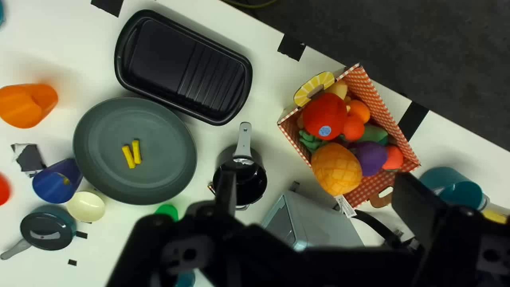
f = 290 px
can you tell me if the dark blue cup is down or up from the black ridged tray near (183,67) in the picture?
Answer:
Down
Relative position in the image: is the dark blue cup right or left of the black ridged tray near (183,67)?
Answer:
Left
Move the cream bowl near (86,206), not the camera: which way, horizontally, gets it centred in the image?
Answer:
Right
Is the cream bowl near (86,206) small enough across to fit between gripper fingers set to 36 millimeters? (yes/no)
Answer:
No
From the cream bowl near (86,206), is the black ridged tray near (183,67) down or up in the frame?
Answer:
Up
